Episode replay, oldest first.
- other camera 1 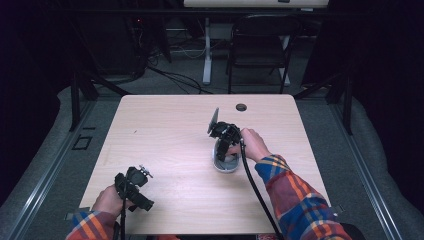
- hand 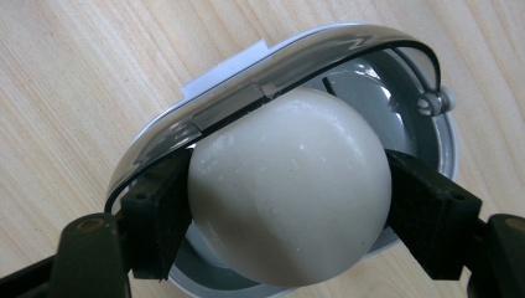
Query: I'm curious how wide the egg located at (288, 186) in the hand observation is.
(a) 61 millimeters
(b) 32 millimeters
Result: a
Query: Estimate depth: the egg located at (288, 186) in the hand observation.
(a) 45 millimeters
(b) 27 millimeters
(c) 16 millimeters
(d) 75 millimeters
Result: d
